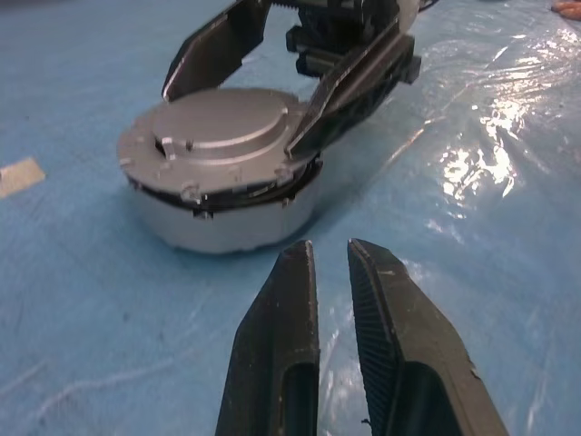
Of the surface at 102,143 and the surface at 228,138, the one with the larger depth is the surface at 102,143.
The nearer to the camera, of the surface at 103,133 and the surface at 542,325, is the surface at 542,325.
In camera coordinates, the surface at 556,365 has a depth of 15 cm.
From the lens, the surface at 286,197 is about 15 cm away.
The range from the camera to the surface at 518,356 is 15 cm.
